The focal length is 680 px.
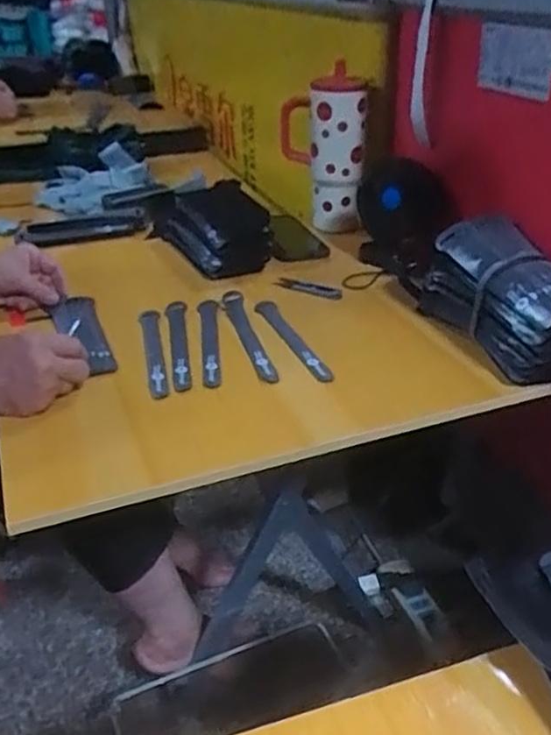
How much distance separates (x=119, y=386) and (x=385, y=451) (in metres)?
0.657

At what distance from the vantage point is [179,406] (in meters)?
0.714

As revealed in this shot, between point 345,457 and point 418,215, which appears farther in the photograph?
point 345,457

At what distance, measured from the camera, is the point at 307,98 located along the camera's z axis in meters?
1.331

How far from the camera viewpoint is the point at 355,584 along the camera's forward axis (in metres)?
1.060

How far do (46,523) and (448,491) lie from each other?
90.8 cm

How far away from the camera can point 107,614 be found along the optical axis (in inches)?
46.10

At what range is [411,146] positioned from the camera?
3.786 ft

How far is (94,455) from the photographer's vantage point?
23.64 inches

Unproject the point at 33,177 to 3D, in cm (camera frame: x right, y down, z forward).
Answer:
(-75.2, -58.8, 215.3)

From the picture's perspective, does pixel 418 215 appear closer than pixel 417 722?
No

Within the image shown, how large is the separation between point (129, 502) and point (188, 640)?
1.523 feet

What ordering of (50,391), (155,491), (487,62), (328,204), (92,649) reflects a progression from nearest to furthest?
(155,491) → (50,391) → (487,62) → (92,649) → (328,204)

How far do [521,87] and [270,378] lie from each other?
57.3 centimetres

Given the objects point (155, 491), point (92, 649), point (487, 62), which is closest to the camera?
point (155, 491)

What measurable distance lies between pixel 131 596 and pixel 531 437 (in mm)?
755

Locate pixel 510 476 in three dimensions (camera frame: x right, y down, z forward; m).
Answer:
(0.439, 0.204, 1.264)

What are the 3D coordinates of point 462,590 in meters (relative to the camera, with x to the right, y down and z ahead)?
(0.312, 0.372, 1.115)

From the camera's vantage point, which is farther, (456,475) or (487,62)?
(456,475)

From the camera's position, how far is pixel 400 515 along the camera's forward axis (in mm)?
1326

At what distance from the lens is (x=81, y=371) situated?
74.1cm

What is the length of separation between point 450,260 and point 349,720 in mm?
608

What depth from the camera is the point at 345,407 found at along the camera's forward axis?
2.419 ft
